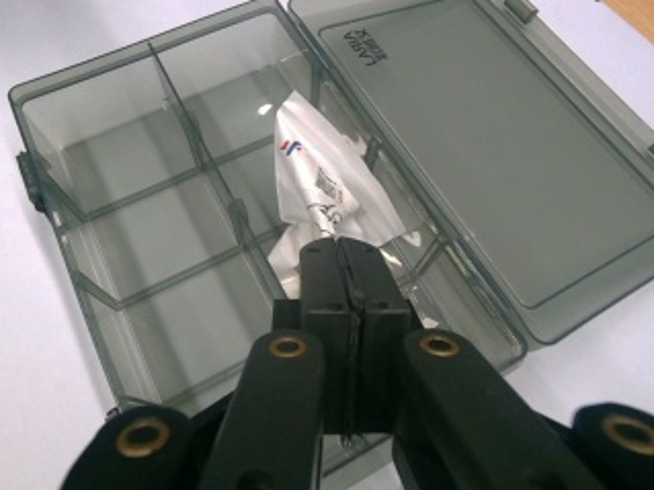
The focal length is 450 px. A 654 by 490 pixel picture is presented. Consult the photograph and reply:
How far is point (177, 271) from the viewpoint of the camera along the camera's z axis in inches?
7.75

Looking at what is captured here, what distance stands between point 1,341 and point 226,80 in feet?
0.547

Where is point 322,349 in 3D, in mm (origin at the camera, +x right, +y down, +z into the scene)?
(-1, 16, 70)

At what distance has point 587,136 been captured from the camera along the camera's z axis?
0.796 feet

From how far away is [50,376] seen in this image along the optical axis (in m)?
0.176

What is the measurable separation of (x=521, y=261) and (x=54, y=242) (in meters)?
0.217

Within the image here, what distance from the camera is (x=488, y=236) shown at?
0.215 m

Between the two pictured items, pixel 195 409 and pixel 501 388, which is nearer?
pixel 501 388

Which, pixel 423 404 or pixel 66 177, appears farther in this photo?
pixel 66 177

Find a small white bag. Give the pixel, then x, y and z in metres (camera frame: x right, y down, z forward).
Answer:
(329, 199), at (0.001, -0.018, 0.180)

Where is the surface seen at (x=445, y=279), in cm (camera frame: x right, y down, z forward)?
(5.0, 1.5, 19.4)

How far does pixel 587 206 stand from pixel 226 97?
0.627 ft

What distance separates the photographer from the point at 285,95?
0.784 feet

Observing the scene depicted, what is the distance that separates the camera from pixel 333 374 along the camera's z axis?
78 mm

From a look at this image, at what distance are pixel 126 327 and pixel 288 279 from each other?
0.073 meters

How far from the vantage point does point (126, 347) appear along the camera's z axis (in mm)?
183

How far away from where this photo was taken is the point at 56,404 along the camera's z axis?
0.566 ft

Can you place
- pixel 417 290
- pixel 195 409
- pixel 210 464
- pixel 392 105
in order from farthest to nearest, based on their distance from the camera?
pixel 392 105 → pixel 417 290 → pixel 195 409 → pixel 210 464

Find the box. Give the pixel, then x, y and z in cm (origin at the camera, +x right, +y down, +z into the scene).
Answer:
[117,216], at (-10.0, -1.4, 20.6)
